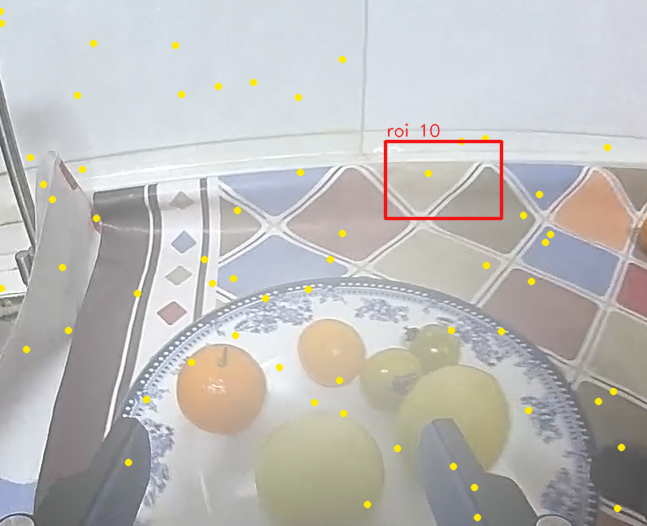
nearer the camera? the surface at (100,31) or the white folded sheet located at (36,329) The white folded sheet located at (36,329).
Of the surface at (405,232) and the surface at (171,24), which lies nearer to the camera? The surface at (171,24).
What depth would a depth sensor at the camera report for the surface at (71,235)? 294 millimeters.
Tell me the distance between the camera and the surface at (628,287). 333 millimeters.
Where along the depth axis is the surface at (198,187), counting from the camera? 342 millimeters.
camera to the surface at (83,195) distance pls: 320 millimeters.
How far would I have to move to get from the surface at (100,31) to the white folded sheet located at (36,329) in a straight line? 198 millimeters.
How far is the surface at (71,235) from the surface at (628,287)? 382 millimeters.
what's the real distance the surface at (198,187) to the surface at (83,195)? 80 millimeters.
